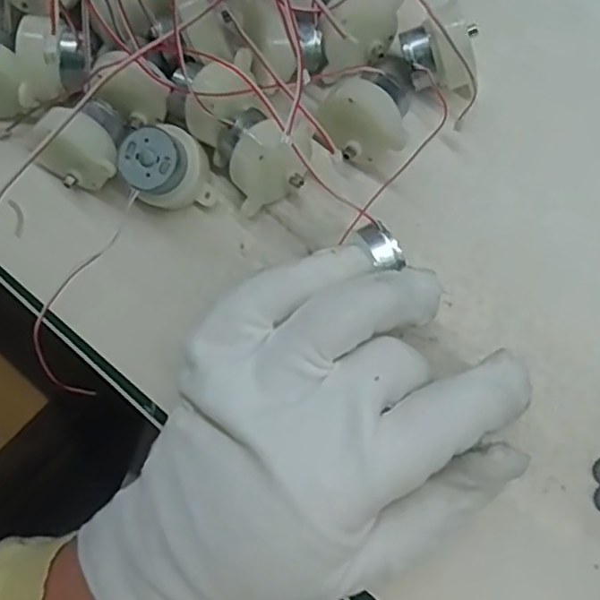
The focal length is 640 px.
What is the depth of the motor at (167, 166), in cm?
25.0
